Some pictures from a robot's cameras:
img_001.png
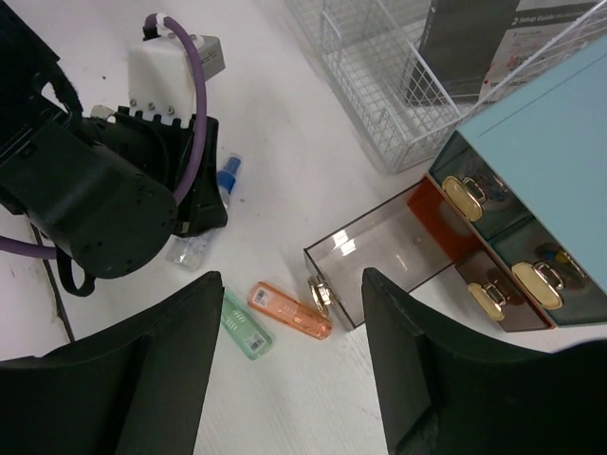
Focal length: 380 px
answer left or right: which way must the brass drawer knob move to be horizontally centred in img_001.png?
Left
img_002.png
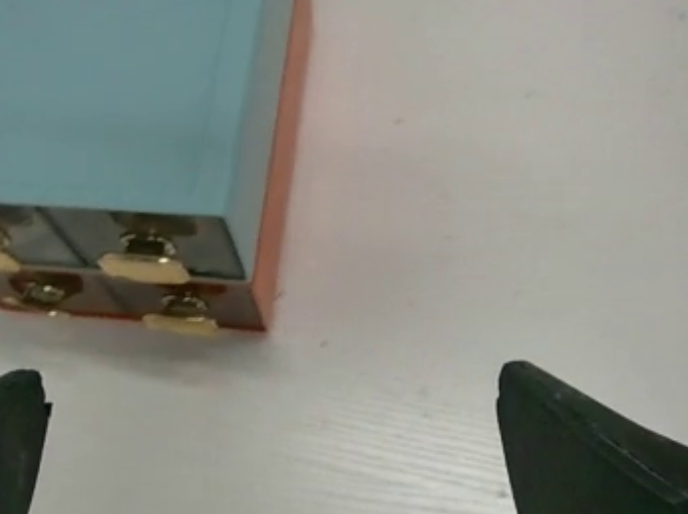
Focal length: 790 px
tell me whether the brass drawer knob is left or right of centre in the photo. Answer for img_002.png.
Left
